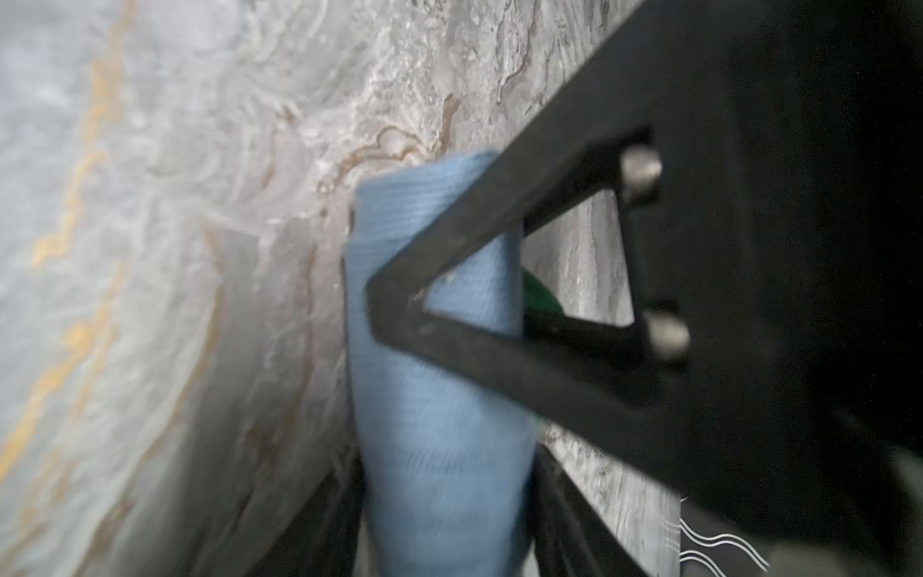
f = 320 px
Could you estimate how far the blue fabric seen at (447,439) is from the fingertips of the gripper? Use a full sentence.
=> The blue fabric seen at (447,439) lies roughly 0.025 metres from the fingertips.
